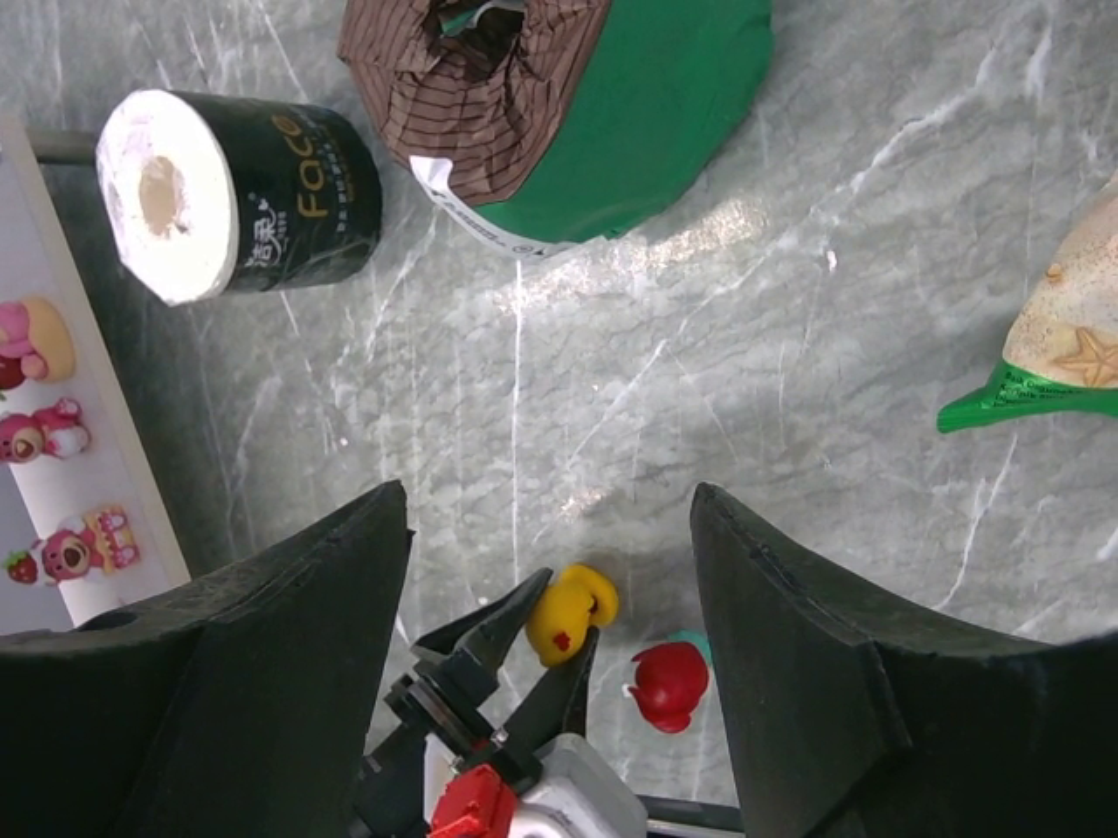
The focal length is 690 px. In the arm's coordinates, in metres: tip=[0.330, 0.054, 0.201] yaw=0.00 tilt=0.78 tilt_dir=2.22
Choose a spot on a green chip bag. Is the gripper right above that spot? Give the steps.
Green chip bag: at (1057, 365)
Spot straight below the gripper: (781, 354)
Error right in the picture ≈ 0.097 m
Error up in the picture ≈ 0.018 m
Picture right, in the arm's axes = (cos(yaw), sin(yaw)) = (cos(0.00), sin(0.00)) = (1.000, 0.000)
Picture up, in the arm's axes = (-sin(yaw), cos(yaw)) = (0.000, 1.000)
Move = error right · picture right + error up · picture up = 0.097 · (1.000, 0.000) + 0.018 · (0.000, 1.000) = (0.097, 0.018) m
Goal = tip + move = (0.330, 0.054) + (0.097, 0.018) = (0.427, 0.072) m
Distance to move = √(0.097² + 0.018²) = 0.099 m
Lined up (within 0.02 m)? 0.099 ≥ 0.02, so no
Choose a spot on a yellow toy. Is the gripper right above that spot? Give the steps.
Yellow toy: at (580, 601)
Spot straight below the gripper: (781, 354)
Error right in the picture ≈ -0.086 m
Error up in the picture ≈ -0.136 m
Picture right, in the arm's axes = (cos(yaw), sin(yaw)) = (cos(0.00), sin(0.00)) = (1.000, 0.000)
Picture up, in the arm's axes = (-sin(yaw), cos(yaw)) = (0.000, 1.000)
Move = error right · picture right + error up · picture up = -0.086 · (1.000, 0.000) + (-0.136) · (0.000, 1.000) = (-0.086, -0.136) m
Goal = tip + move = (0.330, 0.054) + (-0.086, -0.136) = (0.244, -0.082) m
Distance to move = √((-0.086)² + (-0.136)²) = 0.161 m
Lined up (within 0.02 m)? 0.161 ≥ 0.02, so no
